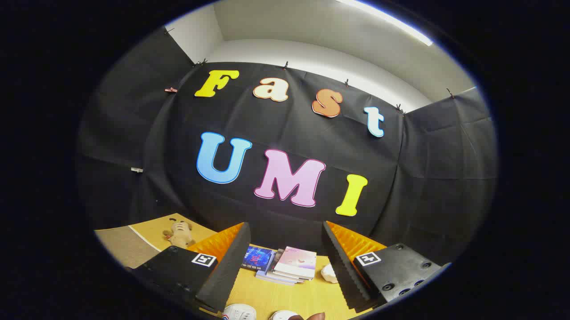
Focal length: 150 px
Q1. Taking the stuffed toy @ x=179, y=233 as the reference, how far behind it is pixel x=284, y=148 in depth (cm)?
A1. 40.3cm

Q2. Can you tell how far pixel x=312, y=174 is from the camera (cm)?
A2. 85.1cm

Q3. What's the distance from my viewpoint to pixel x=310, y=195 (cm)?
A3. 83.7cm

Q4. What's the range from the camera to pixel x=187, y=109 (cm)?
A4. 85.2cm

